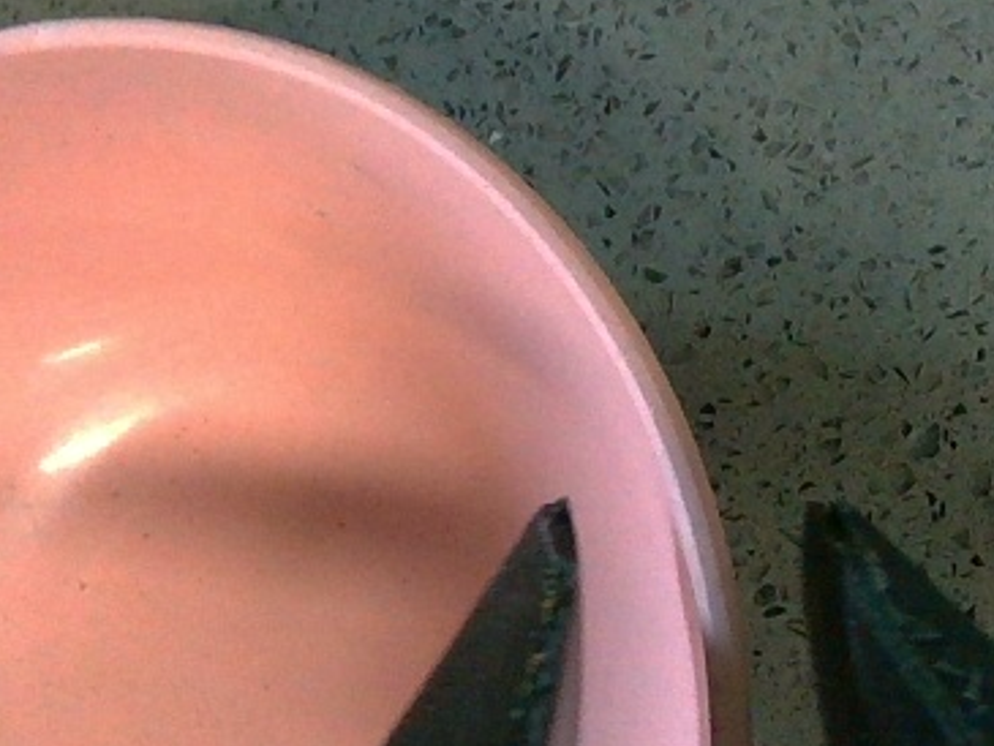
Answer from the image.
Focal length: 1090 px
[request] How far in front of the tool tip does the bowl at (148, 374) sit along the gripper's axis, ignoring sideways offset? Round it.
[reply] Roughly 5 centimetres ahead of the tips.
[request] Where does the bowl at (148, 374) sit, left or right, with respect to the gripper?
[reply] From what I can see, left.
